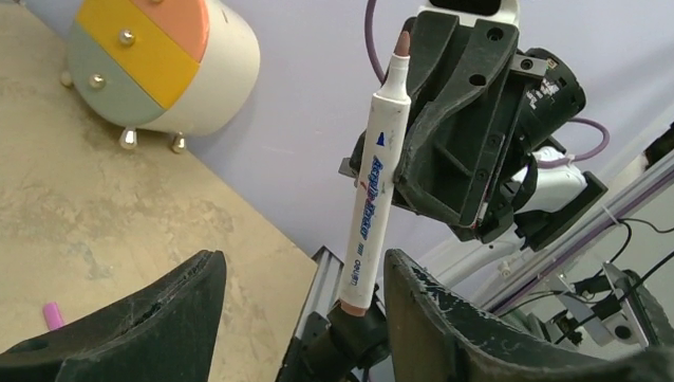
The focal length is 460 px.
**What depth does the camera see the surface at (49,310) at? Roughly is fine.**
Roughly 42 cm.

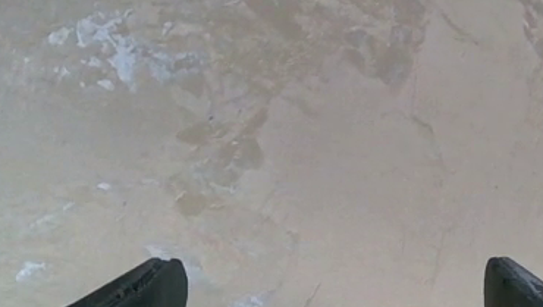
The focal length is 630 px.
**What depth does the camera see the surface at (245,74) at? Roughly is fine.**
Roughly 37 cm.

